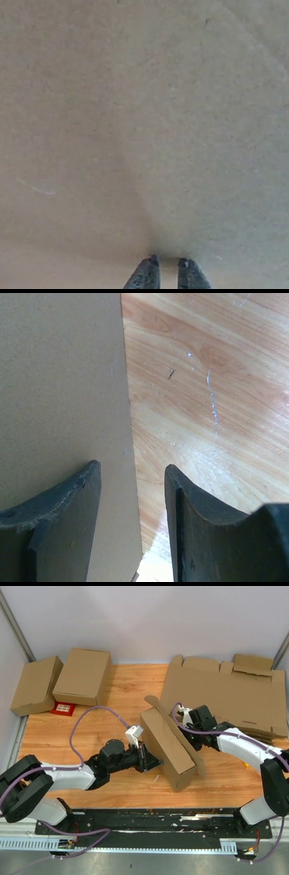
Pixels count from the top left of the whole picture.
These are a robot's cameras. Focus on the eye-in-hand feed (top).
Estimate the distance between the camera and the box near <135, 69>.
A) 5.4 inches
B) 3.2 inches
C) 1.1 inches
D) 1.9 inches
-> B) 3.2 inches
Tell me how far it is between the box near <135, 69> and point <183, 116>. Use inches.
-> 0.5 inches
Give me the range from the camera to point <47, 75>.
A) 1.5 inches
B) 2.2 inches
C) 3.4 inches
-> C) 3.4 inches
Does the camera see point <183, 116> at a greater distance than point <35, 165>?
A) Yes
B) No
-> B) No
